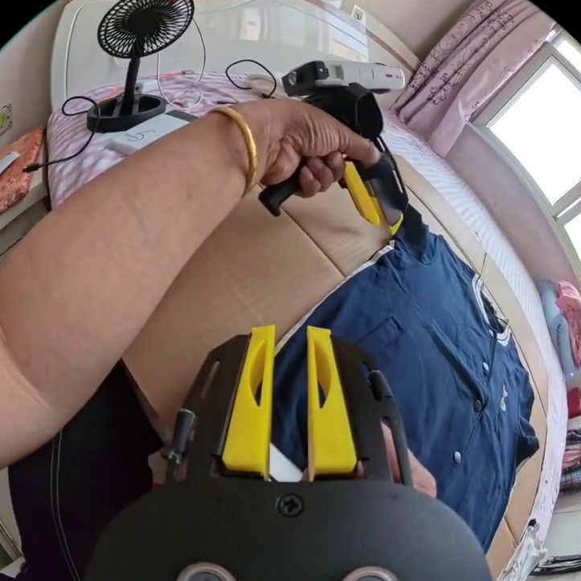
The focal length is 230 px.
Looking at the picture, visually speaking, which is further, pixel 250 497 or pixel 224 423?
pixel 224 423

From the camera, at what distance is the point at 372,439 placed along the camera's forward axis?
0.058 meters

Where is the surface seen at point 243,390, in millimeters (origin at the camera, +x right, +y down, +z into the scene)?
(-17, 36, 76)

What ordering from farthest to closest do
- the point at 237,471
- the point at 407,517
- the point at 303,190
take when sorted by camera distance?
1. the point at 303,190
2. the point at 237,471
3. the point at 407,517

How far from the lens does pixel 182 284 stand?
0.184 meters

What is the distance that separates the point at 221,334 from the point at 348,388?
118 mm

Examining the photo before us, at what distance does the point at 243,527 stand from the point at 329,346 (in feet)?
0.259

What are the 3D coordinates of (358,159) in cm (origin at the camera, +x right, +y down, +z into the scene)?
(6.3, -12.5, 19.2)

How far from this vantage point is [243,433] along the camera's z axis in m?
0.061

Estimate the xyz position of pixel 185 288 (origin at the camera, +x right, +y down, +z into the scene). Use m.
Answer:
(-0.090, -0.004, 0.183)

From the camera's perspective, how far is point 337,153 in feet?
0.610

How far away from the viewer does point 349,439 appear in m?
0.058

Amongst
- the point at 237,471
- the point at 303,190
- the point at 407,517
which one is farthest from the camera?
the point at 303,190

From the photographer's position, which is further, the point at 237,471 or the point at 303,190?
the point at 303,190

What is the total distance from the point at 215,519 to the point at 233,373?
5.5cm

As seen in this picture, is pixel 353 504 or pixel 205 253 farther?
pixel 205 253

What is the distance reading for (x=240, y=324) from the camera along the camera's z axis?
178 mm

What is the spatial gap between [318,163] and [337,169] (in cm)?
1.7

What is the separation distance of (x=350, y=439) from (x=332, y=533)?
3.1 cm

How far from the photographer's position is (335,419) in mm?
66

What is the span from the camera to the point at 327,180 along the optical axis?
198 millimetres

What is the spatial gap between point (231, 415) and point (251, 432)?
10mm

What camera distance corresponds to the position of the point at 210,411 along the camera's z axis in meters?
0.067
